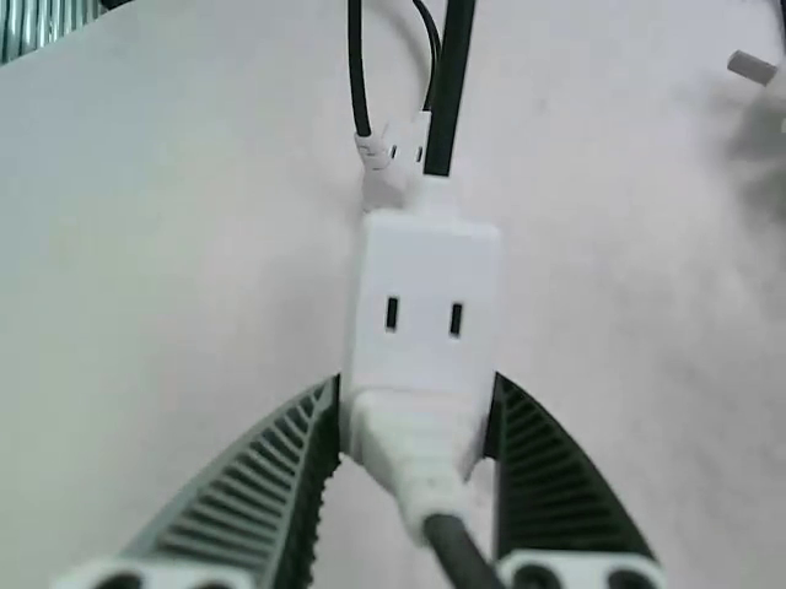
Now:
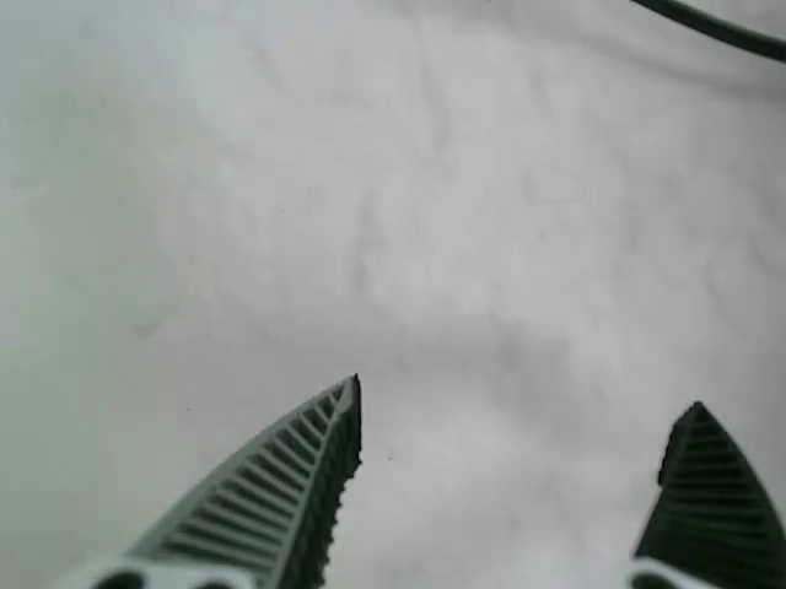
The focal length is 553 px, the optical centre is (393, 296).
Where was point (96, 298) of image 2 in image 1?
out of view
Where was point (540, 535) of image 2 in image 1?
out of view
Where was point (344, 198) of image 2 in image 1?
[389, 510]
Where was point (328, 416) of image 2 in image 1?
on the gripper
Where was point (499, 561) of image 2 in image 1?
out of view
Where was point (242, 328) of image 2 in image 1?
out of view
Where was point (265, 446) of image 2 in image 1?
on the gripper
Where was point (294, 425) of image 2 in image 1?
on the gripper
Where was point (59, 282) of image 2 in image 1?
out of view
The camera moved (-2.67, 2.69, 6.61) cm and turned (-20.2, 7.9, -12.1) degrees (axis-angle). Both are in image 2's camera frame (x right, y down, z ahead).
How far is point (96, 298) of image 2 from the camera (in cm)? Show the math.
Match in image 1: out of view, so can't triangulate
Estimated depth ≈ 16.6 cm
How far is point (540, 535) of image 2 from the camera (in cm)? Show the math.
Match in image 1: out of view, so can't triangulate
Estimated depth ≈ 15.0 cm
